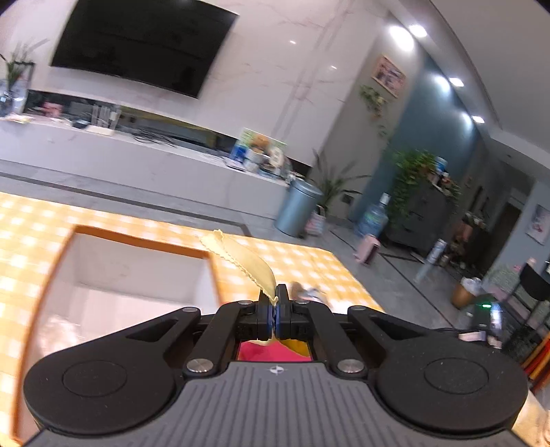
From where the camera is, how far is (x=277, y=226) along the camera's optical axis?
6.973 feet

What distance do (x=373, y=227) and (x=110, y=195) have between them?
106.60 inches

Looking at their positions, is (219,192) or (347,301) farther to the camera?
(219,192)

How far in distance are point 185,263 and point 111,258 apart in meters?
0.121

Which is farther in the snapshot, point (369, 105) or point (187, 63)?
point (369, 105)

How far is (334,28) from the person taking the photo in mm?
1726

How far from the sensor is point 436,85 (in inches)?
97.04

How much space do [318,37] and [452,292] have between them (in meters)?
3.382

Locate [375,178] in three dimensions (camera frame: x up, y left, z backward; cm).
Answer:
(65.8, -114.6, -284.4)

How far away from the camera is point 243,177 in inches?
75.59

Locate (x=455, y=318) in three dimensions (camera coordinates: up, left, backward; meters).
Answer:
(-0.869, -1.851, -2.132)

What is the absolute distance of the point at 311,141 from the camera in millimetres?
2272

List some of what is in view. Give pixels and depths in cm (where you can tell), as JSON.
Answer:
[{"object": "orange-rimmed box", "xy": [138, 241]}, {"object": "grey bin", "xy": [299, 206], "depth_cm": 200.6}, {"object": "thin yellow cloth", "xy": [246, 260]}]

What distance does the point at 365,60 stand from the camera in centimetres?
202.7

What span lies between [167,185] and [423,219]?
3.318m

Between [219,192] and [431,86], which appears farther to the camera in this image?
[431,86]

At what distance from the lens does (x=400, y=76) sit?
2.252 metres

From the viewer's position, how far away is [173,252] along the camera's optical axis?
0.375 meters
